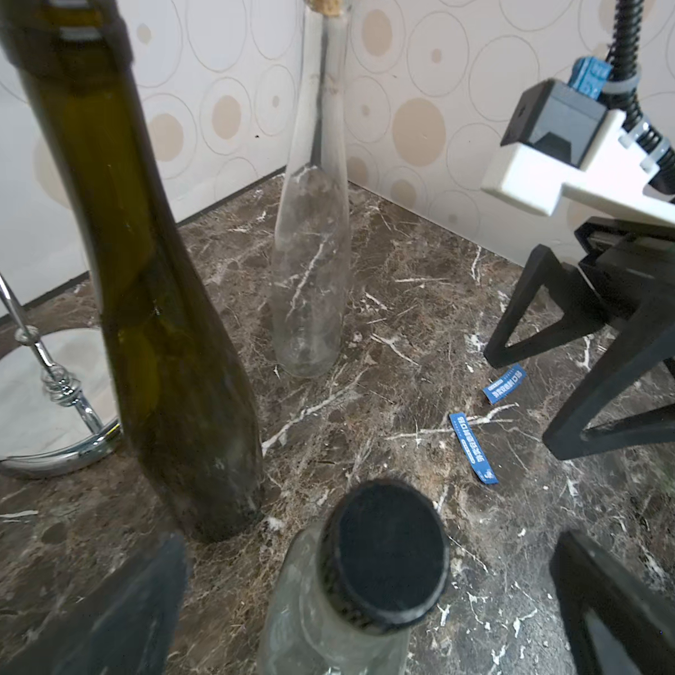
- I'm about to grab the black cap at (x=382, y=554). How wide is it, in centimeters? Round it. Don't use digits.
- Three centimetres
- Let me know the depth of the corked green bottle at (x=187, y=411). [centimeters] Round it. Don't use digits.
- Nineteen centimetres
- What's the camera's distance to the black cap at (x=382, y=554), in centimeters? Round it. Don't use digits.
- Eight centimetres
